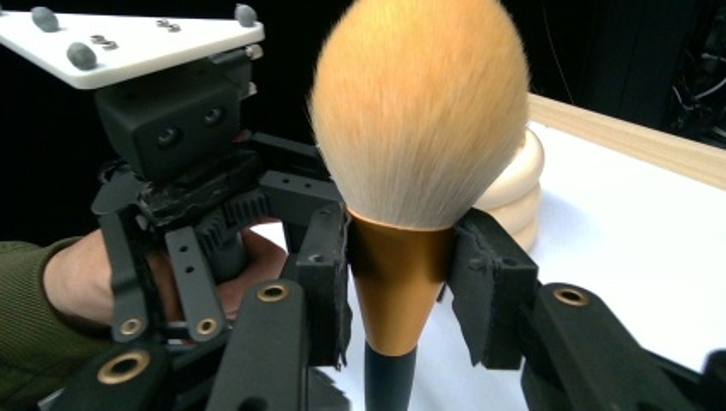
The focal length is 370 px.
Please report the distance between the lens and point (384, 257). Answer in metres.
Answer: The depth of point (384, 257) is 0.09m.
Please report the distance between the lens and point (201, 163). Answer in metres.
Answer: The depth of point (201, 163) is 0.16m.
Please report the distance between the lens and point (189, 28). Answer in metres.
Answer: The depth of point (189, 28) is 0.14m.
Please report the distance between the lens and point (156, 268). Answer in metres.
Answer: The depth of point (156, 268) is 0.14m.
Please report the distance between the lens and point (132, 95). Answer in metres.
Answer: The depth of point (132, 95) is 0.14m.
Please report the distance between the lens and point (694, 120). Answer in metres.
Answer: The depth of point (694, 120) is 1.31m.
